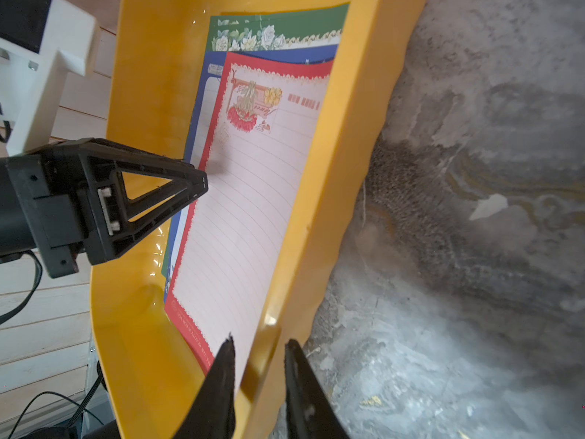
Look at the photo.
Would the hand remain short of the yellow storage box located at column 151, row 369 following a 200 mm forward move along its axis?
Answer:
No.
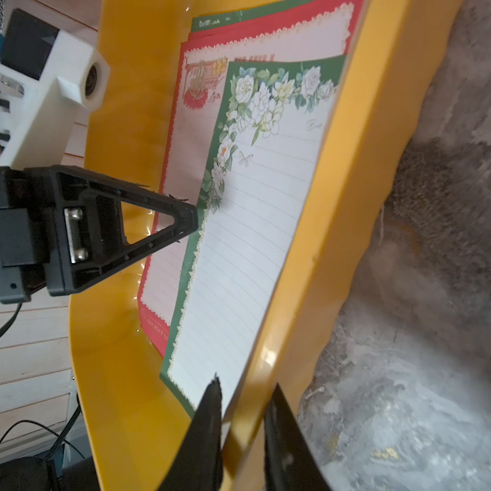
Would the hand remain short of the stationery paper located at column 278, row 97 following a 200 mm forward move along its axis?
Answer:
No.
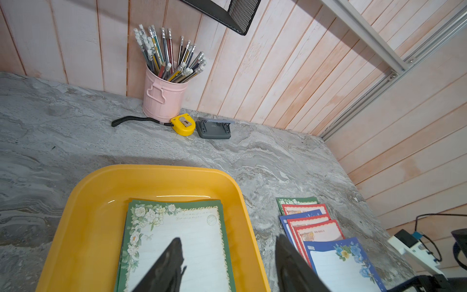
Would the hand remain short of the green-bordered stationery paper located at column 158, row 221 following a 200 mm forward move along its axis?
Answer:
No.
